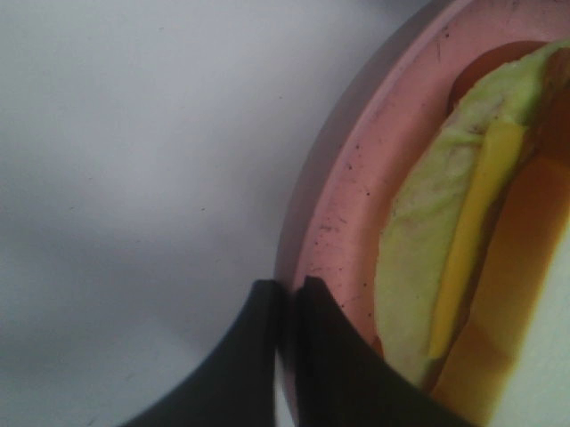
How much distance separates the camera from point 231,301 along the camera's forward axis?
9.91 inches

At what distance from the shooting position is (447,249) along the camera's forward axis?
12.5cm

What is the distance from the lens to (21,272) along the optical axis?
0.195 m

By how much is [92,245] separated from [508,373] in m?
0.173

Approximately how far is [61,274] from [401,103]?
0.549 ft

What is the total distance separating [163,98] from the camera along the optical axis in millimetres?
199

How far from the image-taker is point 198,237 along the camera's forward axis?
0.751ft

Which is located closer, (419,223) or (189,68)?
(419,223)

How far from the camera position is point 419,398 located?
0.067 m

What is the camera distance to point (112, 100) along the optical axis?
0.189 m

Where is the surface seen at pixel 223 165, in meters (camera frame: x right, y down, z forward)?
(-0.031, -0.015, 0.222)

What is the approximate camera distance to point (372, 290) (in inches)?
5.41

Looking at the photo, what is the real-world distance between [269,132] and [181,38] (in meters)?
0.062

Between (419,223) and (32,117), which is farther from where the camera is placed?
(32,117)

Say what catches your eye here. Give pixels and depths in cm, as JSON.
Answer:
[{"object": "pink plate", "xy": [347, 205], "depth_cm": 12.6}]

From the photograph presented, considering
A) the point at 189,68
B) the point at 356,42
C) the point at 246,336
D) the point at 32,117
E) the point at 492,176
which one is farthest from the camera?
the point at 356,42

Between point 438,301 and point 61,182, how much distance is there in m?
0.157

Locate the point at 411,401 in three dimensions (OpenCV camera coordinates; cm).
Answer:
(1.8, 3.0, 6.6)
